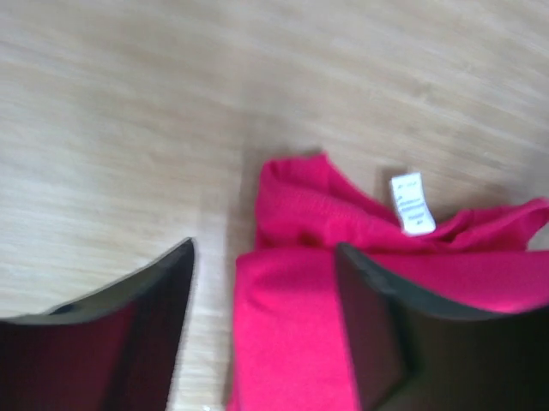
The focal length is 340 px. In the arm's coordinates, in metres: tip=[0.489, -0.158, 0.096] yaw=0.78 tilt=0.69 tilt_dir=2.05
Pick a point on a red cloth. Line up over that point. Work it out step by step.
Red cloth: pixel (292, 366)
Spot straight below the gripper: (241, 210)
Error right in the image ~ 0.030 m
Error up in the image ~ -0.105 m
Image right, in the arm's axes = (cos(yaw), sin(yaw)) = (cos(0.78), sin(0.78)) = (0.711, 0.703)
Image up, in the arm's axes = (-sin(yaw), cos(yaw)) = (-0.703, 0.711)
Move = error right * image right + error up * image up = 0.030 * (0.711, 0.703) + (-0.105) * (-0.703, 0.711) = (0.095, -0.054) m
Goal = tip + move = (0.489, -0.158) + (0.095, -0.054) = (0.584, -0.212) m
Distance to move = sqrt(0.095**2 + (-0.054)**2) = 0.109 m
Lined up before the move (within 0.02 m)? 0.109 >= 0.02, so no
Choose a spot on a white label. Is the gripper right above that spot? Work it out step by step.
White label: pixel (416, 218)
Spot straight below the gripper: (241, 210)
Error right in the image ~ 0.112 m
Error up in the image ~ -0.006 m
Image right, in the arm's axes = (cos(yaw), sin(yaw)) = (cos(0.78), sin(0.78)) = (0.711, 0.703)
Image up, in the arm's axes = (-sin(yaw), cos(yaw)) = (-0.703, 0.711)
Move = error right * image right + error up * image up = 0.112 * (0.711, 0.703) + (-0.006) * (-0.703, 0.711) = (0.084, 0.074) m
Goal = tip + move = (0.489, -0.158) + (0.084, 0.074) = (0.573, -0.084) m
Distance to move = sqrt(0.084**2 + 0.074**2) = 0.112 m
Lined up (within 0.02 m)? 0.112 >= 0.02, so no
